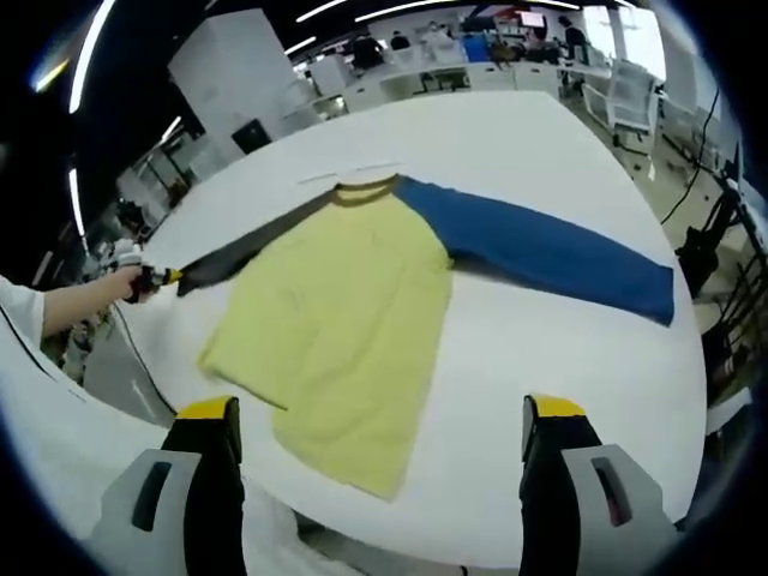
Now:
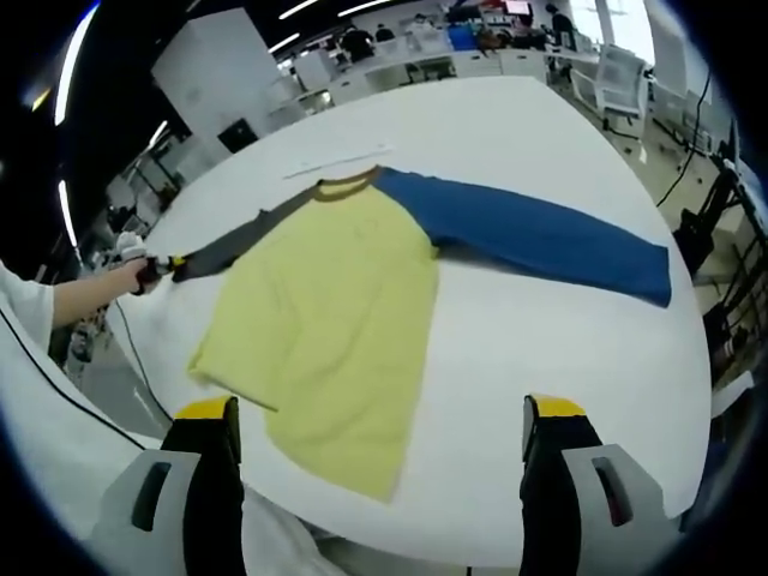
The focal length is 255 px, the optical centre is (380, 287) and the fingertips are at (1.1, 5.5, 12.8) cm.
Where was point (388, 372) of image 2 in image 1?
[397, 376]
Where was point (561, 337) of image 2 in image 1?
[566, 350]
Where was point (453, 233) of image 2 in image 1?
[469, 245]
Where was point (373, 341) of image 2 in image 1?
[385, 346]
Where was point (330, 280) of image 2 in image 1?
[346, 284]
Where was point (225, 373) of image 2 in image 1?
[234, 370]
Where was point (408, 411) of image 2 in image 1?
[415, 413]
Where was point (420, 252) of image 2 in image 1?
[435, 262]
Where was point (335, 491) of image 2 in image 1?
[338, 489]
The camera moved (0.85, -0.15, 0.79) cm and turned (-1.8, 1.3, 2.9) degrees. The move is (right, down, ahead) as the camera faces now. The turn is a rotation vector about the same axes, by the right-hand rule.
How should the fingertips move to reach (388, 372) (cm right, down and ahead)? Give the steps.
In image 1: (397, 376)
Lens distortion: small
Without the rotation = (397, 376) rotated by (1.8, -1.3, -2.9) degrees = (395, 366)
Parallax in x = 395 − 388 = 7 px, too small to triangulate
Estimated depth ≈ 21.3 cm
Right of the camera ≈ 0.7 cm
Down from the camera ≈ 7.4 cm
From the fingertips = (right, down, depth) − fingertips = (0.7, 7.4, 21.3) − (1.1, 5.5, 12.8) = (-0.4, 1.9, 8.5) cm
Would the fingertips close on that exact spot? no
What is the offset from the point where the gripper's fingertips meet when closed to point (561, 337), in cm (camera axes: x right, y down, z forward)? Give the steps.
In image 1: (566, 350)
Lens distortion: too large to triangulate
Estimated depth ≈ 17.5 cm
Right of the camera ≈ 15.4 cm
Down from the camera ≈ 4.3 cm
From the fingertips = (right, down, depth) − fingertips = (15.4, 4.3, 17.5) − (1.1, 5.5, 12.8) = (14.3, -1.2, 4.7) cm
Would the fingertips close on that exact spot? no
